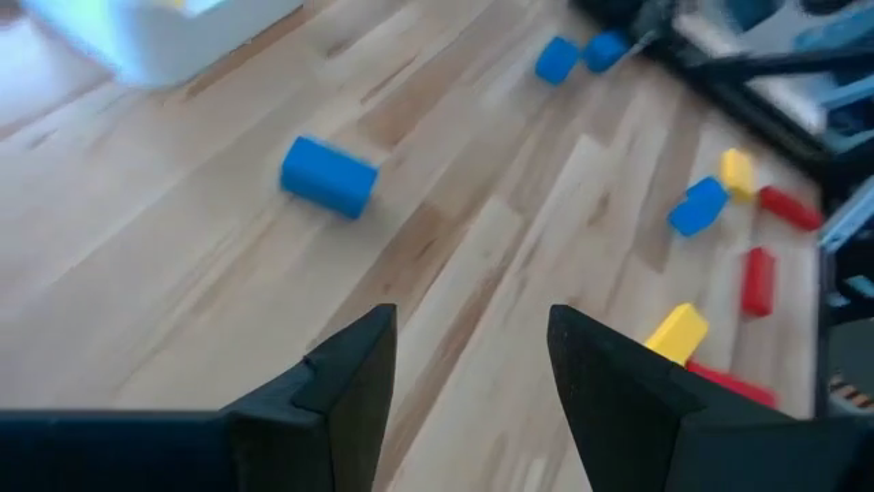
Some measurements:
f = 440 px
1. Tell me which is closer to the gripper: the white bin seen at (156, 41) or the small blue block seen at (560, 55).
white bin
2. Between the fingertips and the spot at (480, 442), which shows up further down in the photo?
the spot at (480, 442)
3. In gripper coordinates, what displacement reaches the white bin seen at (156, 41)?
19.3 cm to the left, 8.5 cm up and 21.2 cm forward
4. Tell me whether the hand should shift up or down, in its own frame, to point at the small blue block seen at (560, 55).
up
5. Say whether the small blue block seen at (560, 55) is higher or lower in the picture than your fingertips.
higher
